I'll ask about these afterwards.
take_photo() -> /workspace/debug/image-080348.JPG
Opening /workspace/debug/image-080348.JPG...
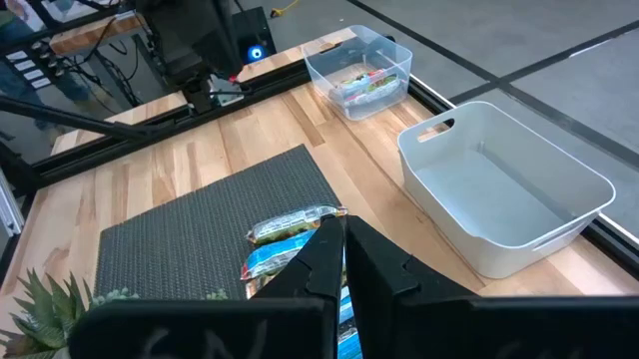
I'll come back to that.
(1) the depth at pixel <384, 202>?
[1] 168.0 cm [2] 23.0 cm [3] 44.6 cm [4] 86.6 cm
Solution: 3
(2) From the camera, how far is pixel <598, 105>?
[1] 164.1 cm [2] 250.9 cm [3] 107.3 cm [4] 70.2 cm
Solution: 1
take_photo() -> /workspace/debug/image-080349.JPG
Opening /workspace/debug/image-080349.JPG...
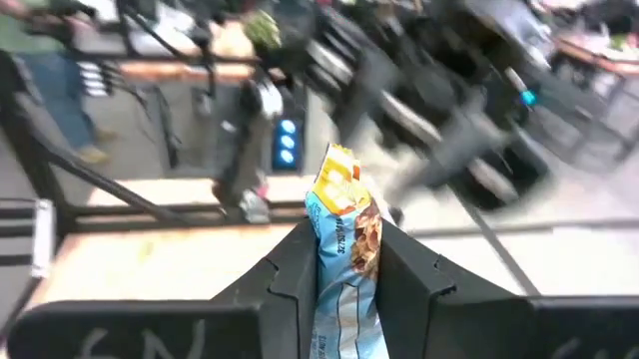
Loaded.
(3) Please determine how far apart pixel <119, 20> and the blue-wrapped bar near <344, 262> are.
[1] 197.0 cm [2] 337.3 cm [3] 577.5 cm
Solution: 1
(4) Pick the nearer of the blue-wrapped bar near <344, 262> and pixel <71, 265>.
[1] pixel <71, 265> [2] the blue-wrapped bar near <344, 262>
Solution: 2
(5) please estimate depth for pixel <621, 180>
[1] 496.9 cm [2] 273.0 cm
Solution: 2
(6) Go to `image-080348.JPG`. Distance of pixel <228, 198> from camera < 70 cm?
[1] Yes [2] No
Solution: 1
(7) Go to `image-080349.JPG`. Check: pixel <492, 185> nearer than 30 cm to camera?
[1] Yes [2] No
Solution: 1
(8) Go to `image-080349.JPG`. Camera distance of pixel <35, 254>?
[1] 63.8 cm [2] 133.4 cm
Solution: 1
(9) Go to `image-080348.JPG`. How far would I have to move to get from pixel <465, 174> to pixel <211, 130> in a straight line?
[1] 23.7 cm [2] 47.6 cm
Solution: 2
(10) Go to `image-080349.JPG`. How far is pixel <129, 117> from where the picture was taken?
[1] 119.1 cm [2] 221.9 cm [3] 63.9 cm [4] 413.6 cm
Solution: 2
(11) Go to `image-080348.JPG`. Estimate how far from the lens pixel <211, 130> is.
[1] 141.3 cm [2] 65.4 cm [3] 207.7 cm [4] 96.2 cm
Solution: 2
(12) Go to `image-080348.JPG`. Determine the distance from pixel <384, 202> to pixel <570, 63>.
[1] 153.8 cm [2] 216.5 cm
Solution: 2
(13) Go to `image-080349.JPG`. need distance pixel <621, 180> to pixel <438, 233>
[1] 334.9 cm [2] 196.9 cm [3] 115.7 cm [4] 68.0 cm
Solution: 2
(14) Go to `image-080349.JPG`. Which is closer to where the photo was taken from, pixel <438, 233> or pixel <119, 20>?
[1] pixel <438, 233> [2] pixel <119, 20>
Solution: 2
